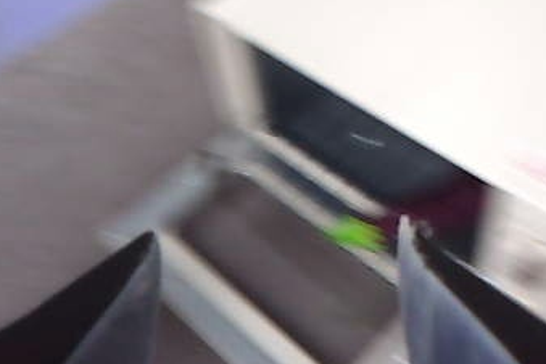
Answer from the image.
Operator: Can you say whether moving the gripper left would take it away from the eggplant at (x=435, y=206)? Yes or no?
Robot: yes
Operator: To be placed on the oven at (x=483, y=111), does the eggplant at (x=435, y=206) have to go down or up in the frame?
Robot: up
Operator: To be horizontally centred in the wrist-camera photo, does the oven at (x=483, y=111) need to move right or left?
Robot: left
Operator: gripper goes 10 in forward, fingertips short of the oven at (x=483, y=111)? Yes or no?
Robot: yes
